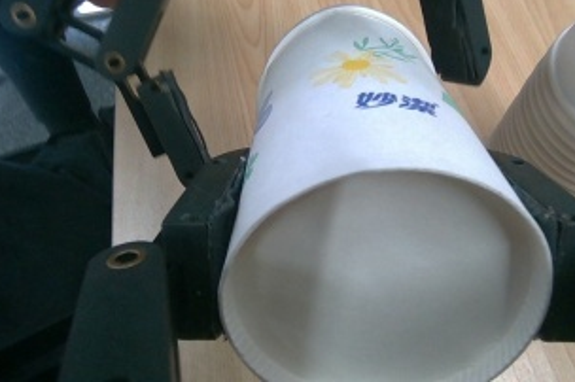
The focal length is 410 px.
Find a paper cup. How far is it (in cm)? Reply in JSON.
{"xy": [386, 275], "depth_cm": 7.8}
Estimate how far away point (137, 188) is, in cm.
24.7
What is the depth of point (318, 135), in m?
0.07
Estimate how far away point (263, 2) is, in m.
0.32
